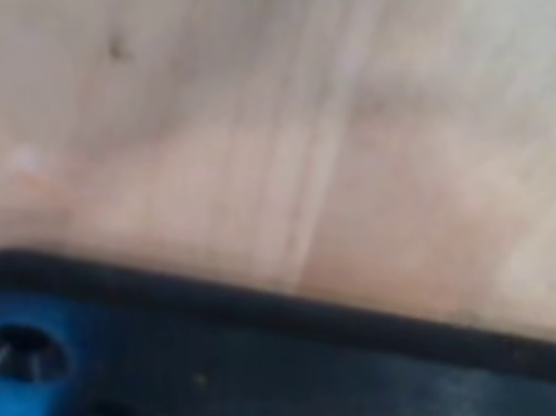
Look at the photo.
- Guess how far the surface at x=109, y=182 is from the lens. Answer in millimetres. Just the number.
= 116
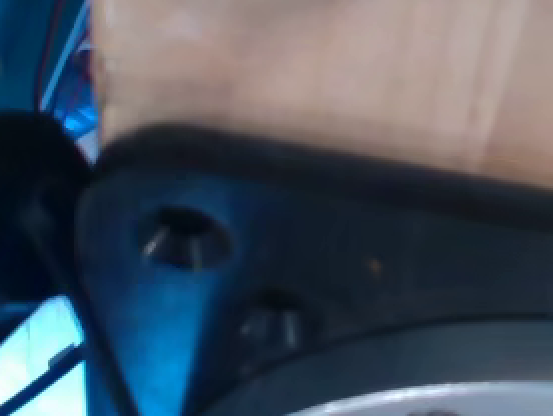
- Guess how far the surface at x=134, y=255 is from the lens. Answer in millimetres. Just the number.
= 135
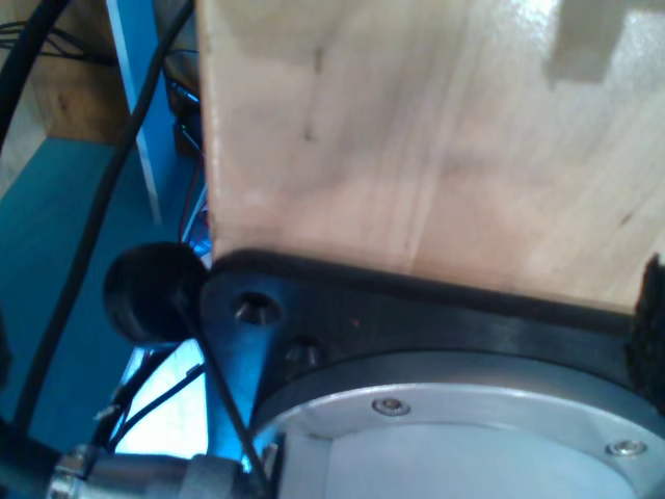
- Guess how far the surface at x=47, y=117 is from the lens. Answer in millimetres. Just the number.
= 909
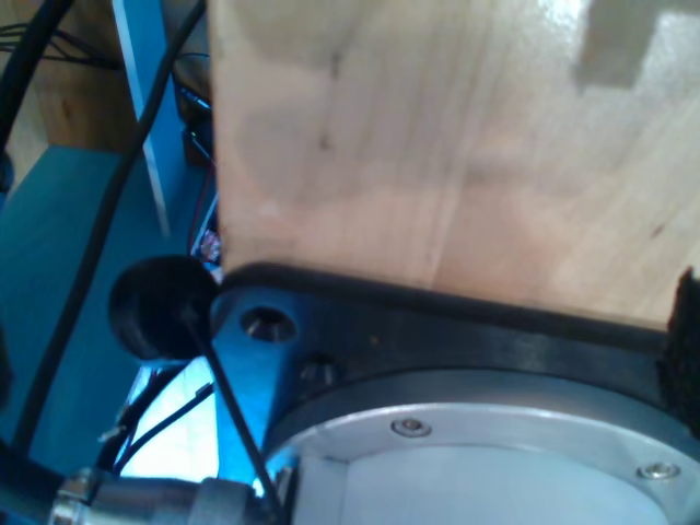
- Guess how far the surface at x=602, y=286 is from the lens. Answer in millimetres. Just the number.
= 119
